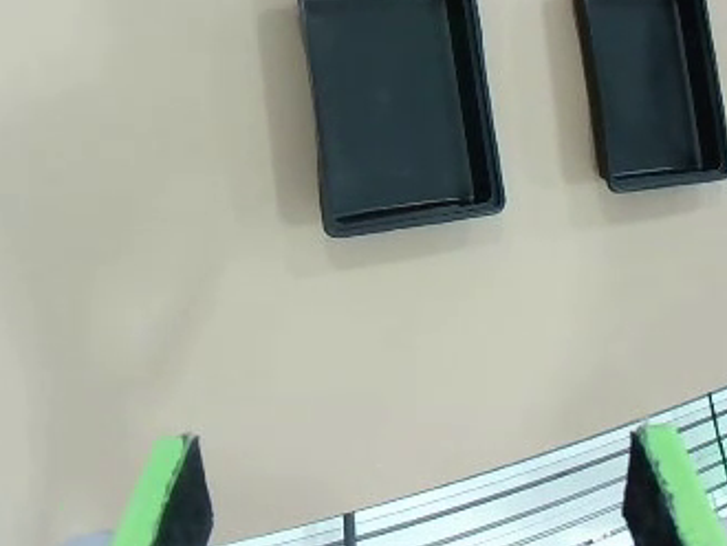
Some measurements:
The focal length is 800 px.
pixel x=410, y=186 depth from viewpoint:
58.4 cm
pixel x=415, y=5 to pixel x=250, y=507 straight line:
39.4 cm
pixel x=415, y=5 z-depth:
57.8 cm
camera-to-pixel x=327, y=177 distance:
53.2 cm
pixel x=250, y=507 distance from lens:
55.8 cm
